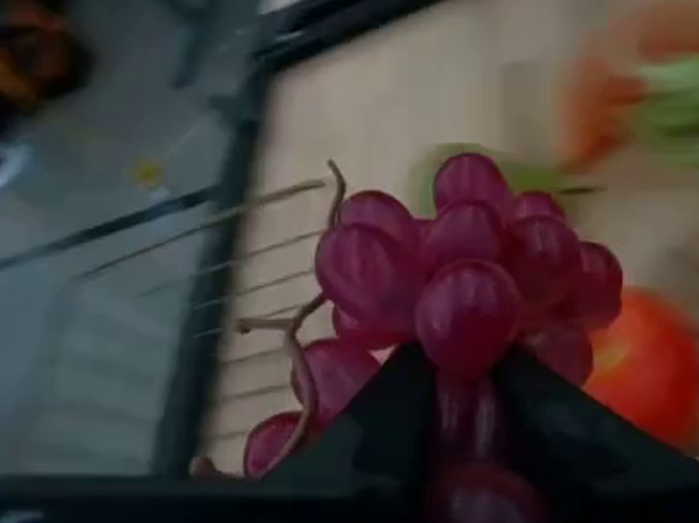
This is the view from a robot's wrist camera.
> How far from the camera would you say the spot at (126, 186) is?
2581 millimeters
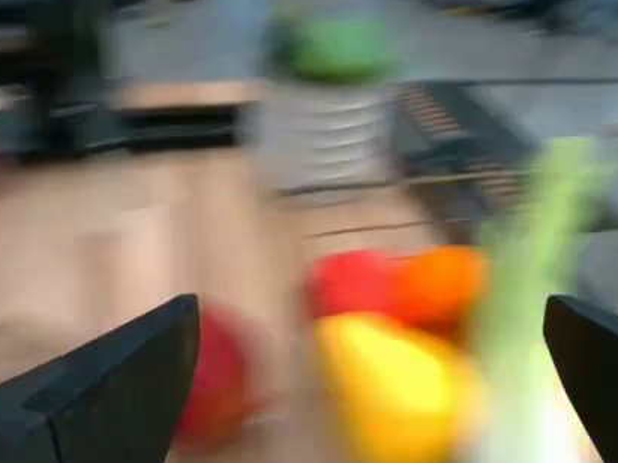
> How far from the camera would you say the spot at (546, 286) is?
249 millimeters
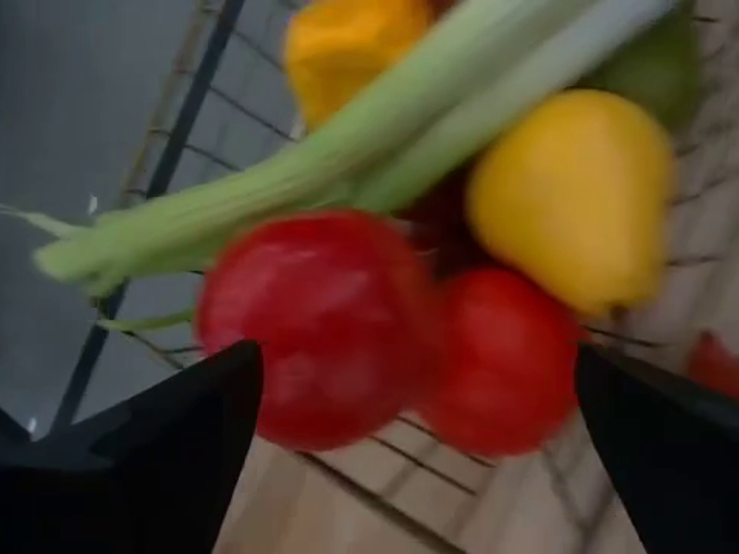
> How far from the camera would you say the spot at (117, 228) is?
164 millimeters
